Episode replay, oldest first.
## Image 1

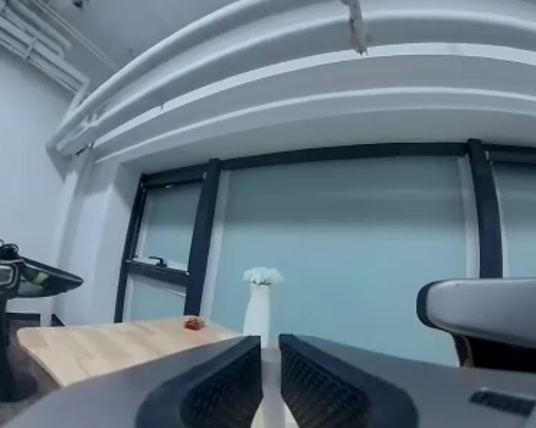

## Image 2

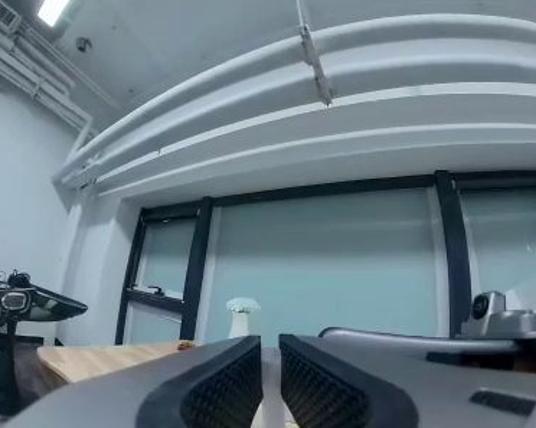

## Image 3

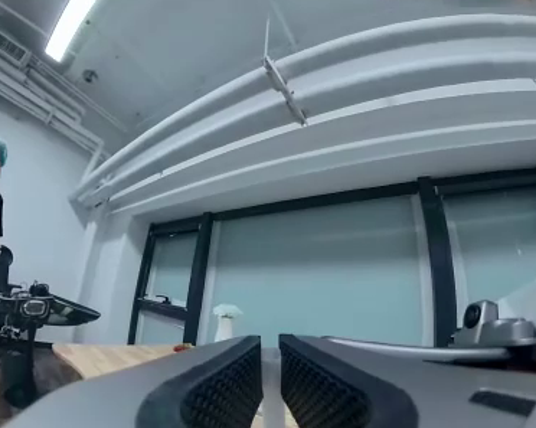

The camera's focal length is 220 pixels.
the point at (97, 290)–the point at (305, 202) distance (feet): 7.8
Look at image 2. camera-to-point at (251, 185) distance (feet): 4.9
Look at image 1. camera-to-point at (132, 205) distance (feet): 6.0
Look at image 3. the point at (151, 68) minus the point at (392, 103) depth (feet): 3.4
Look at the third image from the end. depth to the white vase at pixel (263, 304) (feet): 2.3
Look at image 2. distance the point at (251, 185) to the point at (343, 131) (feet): 2.3
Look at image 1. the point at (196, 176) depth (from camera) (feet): 5.3
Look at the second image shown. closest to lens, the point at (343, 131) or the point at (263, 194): point at (343, 131)
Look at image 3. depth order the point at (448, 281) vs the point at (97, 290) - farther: point at (97, 290)
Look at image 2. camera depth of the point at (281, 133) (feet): 4.2
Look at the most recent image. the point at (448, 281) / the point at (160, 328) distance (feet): 7.4
